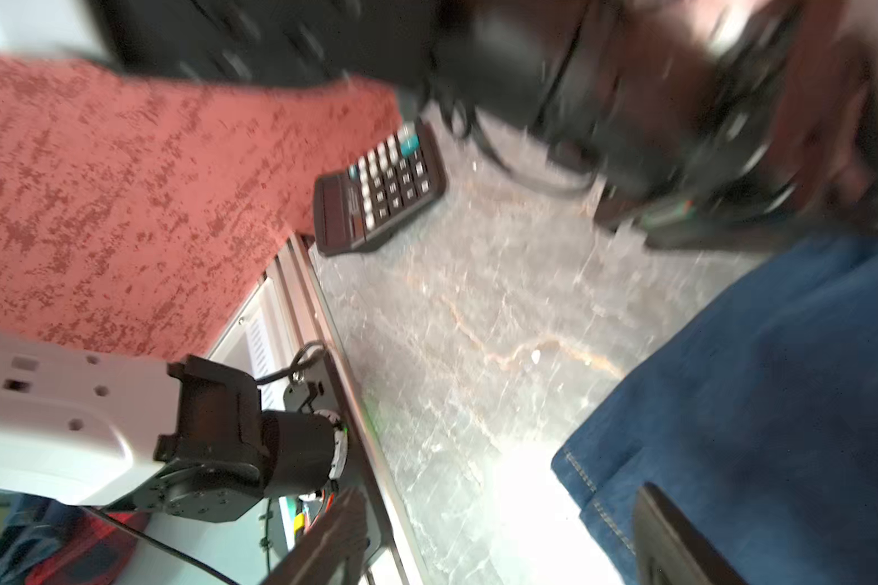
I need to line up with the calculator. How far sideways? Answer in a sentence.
Laterally, the calculator lies away from the gripper tips by 6 inches to the left.
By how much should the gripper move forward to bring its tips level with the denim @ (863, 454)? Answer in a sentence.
Measured along the approach axis, the fingertips are short of the denim @ (863, 454) by 2 inches.
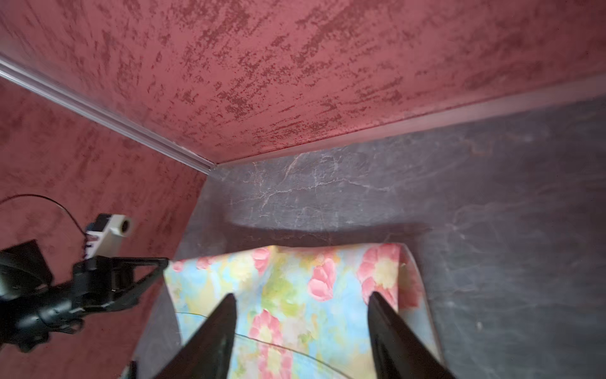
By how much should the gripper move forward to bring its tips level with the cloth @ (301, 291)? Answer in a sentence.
Measured along the approach axis, the fingertips are short of the cloth by 3 inches.
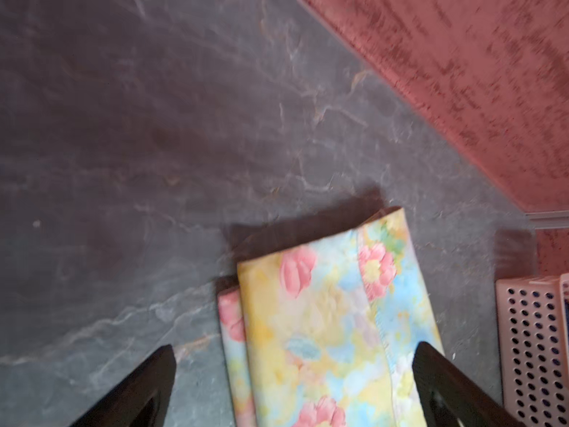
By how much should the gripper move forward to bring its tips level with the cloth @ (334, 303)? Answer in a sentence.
Measured along the approach axis, the fingertips are short of the cloth @ (334, 303) by 3 inches.
